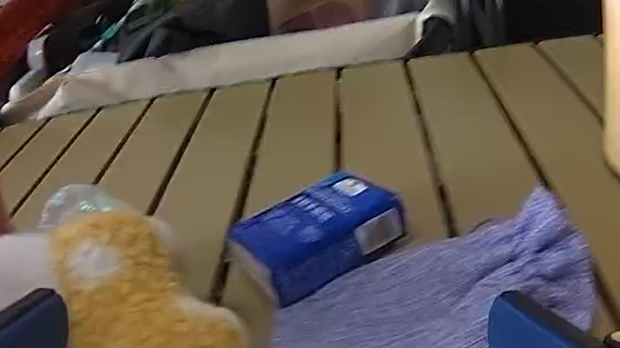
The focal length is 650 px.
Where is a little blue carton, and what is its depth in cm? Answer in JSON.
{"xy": [323, 234], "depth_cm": 29.7}
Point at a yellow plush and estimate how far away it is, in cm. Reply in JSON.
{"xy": [149, 317], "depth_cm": 21.3}
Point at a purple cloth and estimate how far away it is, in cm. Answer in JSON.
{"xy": [418, 317], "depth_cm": 24.5}
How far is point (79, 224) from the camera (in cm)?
23.6
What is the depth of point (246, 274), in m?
0.33
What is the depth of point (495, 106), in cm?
44.8
